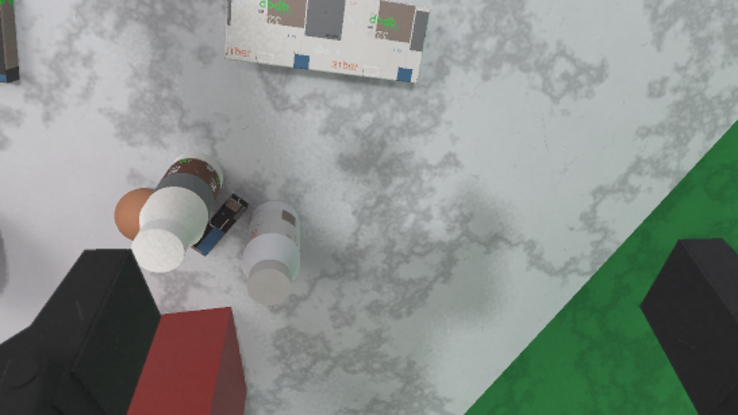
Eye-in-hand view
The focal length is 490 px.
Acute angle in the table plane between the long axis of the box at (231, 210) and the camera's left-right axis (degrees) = 48
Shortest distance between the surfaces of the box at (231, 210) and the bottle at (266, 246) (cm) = 0.8
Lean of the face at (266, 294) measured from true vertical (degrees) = 90
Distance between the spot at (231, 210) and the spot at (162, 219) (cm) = 10.9
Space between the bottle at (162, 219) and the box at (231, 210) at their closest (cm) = 1.0
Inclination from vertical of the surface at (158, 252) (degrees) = 90
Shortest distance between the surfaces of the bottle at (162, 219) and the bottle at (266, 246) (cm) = 3.4
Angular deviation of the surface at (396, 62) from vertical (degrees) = 90
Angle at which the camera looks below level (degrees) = 63
